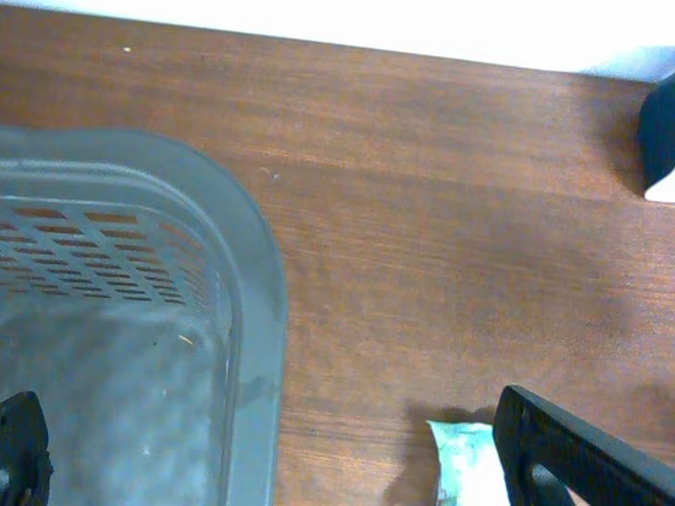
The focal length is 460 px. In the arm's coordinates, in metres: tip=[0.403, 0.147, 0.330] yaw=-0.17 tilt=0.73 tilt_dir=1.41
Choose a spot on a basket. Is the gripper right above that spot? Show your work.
Basket: at (229, 239)
Spot straight below the gripper: (270, 401)
Error right in the picture ≈ -0.016 m
Error up in the picture ≈ 0.057 m
Picture right, in the arm's axes = (cos(yaw), sin(yaw)) = (cos(-0.17), sin(-0.17)) = (0.986, -0.169)
Picture up, in the arm's axes = (-sin(yaw), cos(yaw)) = (0.169, 0.986)
Move = error right × picture right + error up × picture up = -0.016 × (0.986, -0.169) + 0.057 × (0.169, 0.986) = (-0.006, 0.059) m
New position = tip + move = (0.403, 0.147) + (-0.006, 0.059) = (0.397, 0.206) m
Distance to move = √((-0.006)² + 0.059²) = 0.059 m
Lined up (within 0.02 m)? 0.059 ≥ 0.02, so no
